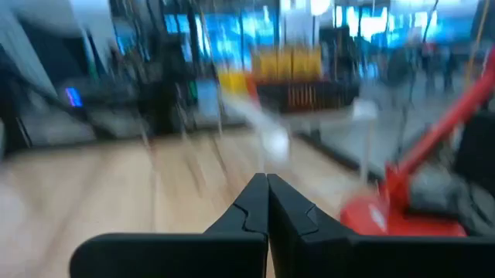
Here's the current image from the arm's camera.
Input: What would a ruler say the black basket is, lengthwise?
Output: About 0.156m.
